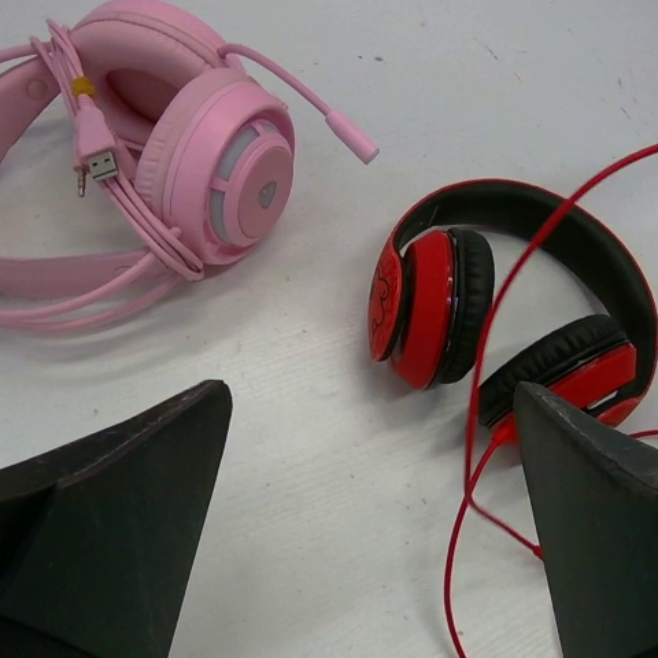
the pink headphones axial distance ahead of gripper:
151 mm.
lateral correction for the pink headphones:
Left.
